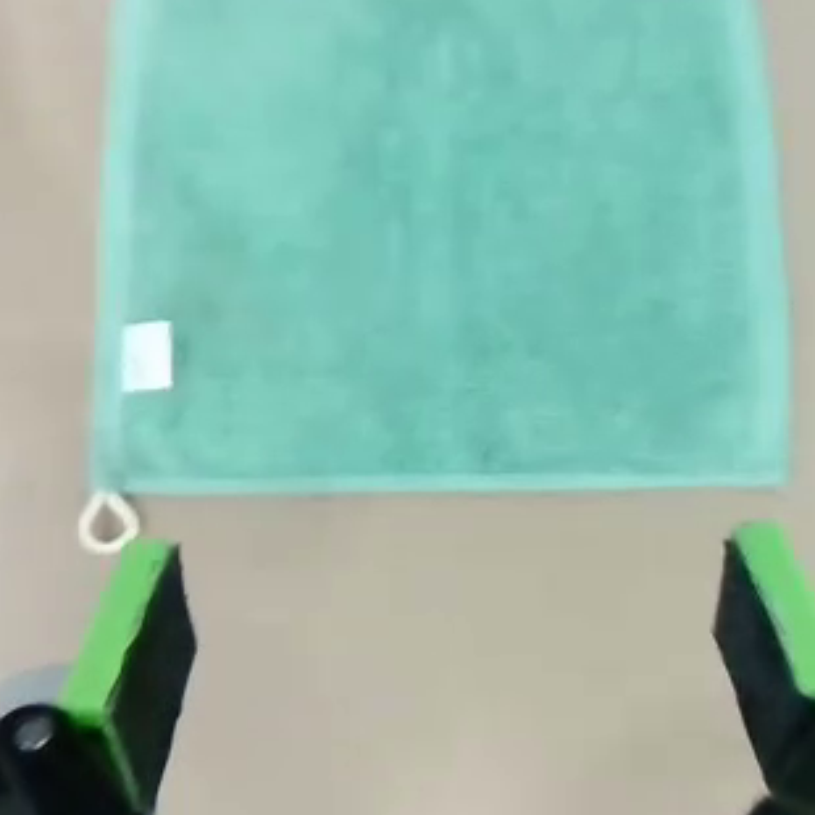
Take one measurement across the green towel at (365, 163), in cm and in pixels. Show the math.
Actual size ≈ 33.9 cm
Endpoints: (107, 167), (774, 157)
Apparent size = sqrt((774 - 107)^2 + (167 - 157)^2) = 667 px
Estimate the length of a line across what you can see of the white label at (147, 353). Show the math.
Actual size ≈ 3.4 cm
Endpoints: (147, 322), (147, 390)
Apparent size = 390 - 322 = 68 px
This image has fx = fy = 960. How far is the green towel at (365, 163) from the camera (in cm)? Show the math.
Distance from the camera = focal length * actual size / apparent size = 960 * 33.9 / 667 = 48.8 cm
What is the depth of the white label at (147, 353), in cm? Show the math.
Distance from the camera = focal length * actual size / apparent size = 960 * 3.4 / 68 = 48.0 cm
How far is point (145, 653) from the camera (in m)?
0.114
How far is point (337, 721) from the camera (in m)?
0.424
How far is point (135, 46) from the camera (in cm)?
48.5
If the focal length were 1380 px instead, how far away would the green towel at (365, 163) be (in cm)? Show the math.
Distance from the camera = focal length * actual size / apparent size = 1380 * 33.9 / 667 = 70.1 cm
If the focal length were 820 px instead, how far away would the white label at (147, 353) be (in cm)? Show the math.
Distance from the camera = focal length * actual size / apparent size = 820 * 3.4 / 68 = 41.0 cm
